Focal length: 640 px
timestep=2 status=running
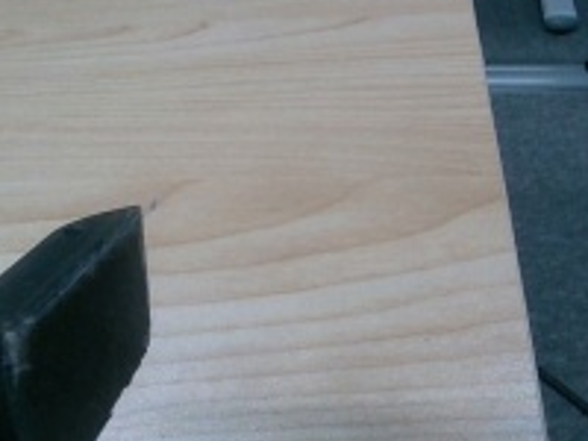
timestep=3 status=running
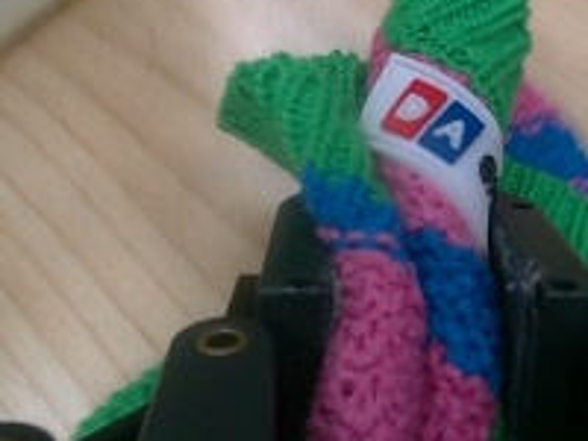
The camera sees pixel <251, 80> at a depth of 3.9 inches.
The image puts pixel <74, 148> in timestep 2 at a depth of 8.5 inches.
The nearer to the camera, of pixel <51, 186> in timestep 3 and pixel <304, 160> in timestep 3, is pixel <304, 160> in timestep 3.
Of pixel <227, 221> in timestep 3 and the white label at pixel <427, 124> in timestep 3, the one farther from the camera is pixel <227, 221> in timestep 3.
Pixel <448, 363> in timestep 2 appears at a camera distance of 5.6 inches.
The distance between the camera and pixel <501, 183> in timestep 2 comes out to 7.1 inches.
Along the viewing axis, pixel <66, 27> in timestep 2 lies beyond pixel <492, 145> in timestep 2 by 3.3 inches.
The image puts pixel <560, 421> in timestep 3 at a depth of 2.9 inches.
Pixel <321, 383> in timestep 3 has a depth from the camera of 2.9 inches.
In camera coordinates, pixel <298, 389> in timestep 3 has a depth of 3.0 inches.
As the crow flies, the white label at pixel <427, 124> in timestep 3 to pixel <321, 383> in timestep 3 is 1.5 inches.
